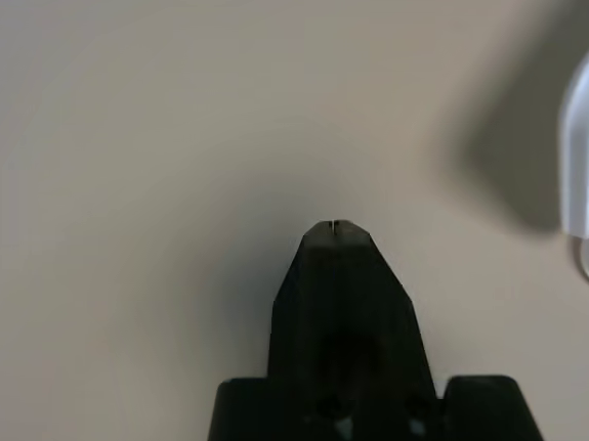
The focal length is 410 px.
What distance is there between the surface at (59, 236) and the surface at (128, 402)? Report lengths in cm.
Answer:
8.7 cm
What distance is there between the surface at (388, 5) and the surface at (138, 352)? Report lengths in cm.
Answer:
22.0 cm
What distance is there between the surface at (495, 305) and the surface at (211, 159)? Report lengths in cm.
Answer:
14.9 cm
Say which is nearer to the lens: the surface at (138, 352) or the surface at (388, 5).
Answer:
The surface at (138, 352)
